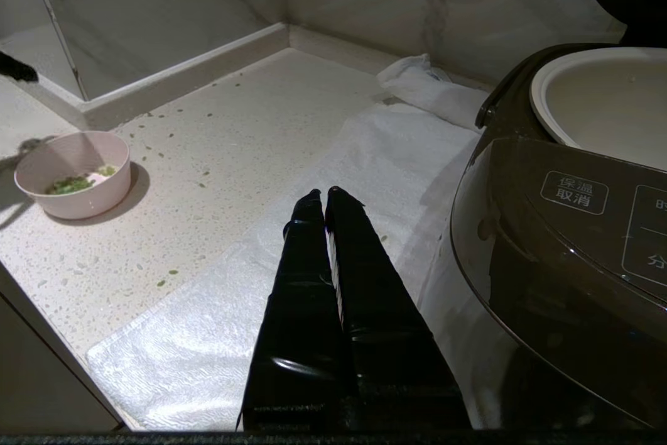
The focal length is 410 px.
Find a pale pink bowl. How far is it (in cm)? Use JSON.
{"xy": [76, 153], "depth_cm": 49.5}
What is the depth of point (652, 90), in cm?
32.6
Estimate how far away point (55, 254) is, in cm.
41.3
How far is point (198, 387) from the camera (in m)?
0.302
